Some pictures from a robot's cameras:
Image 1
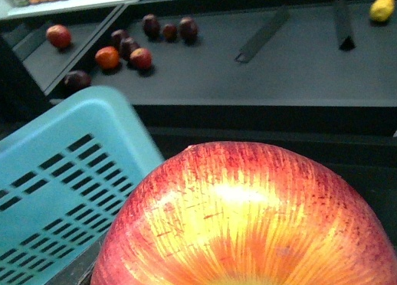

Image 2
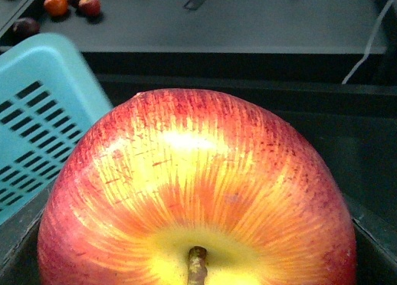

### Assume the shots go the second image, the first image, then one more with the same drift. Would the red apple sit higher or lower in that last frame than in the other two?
lower

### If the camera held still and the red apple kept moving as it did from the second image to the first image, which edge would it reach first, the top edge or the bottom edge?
the bottom edge

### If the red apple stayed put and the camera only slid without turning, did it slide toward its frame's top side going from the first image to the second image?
no

